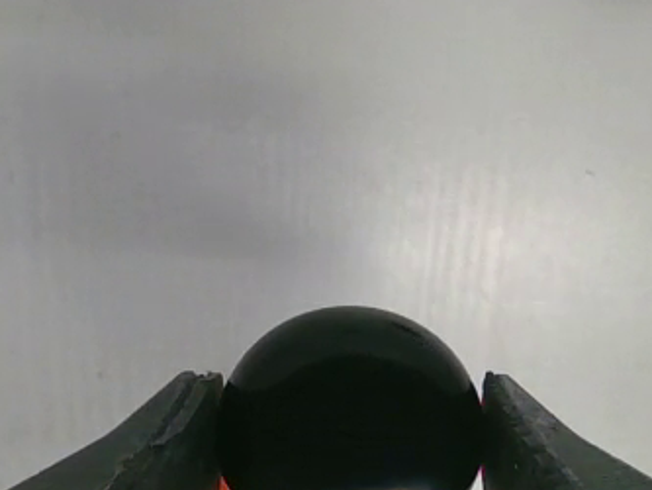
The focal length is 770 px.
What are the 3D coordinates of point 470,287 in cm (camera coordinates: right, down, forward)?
(4.4, 1.3, 22.9)

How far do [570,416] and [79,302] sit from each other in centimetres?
15.4

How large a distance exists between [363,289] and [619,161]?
85mm

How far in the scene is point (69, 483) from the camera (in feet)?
0.293

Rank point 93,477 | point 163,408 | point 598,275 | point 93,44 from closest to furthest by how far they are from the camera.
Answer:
point 93,477 → point 163,408 → point 93,44 → point 598,275

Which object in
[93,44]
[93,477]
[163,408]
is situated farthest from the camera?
[93,44]

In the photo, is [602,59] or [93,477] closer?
[93,477]

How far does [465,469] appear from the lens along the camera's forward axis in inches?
5.19

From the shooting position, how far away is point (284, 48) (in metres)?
0.214

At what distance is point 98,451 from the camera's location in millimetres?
100

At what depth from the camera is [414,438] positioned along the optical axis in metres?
0.130

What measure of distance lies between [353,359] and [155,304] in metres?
0.107

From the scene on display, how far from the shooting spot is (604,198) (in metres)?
0.228

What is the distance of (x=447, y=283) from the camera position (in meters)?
0.228

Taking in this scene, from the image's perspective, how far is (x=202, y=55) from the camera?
0.698 feet

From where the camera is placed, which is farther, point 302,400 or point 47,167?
point 47,167

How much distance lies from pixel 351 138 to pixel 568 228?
7.1 centimetres

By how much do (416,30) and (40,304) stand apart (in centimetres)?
13.1

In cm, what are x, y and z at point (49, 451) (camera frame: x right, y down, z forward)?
(-8.2, 6.1, 22.6)

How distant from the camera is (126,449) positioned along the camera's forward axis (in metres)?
0.100

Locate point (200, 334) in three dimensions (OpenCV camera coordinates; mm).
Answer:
(-36, 26, 224)

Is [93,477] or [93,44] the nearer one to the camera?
[93,477]

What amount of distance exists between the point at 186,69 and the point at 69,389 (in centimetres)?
9.7
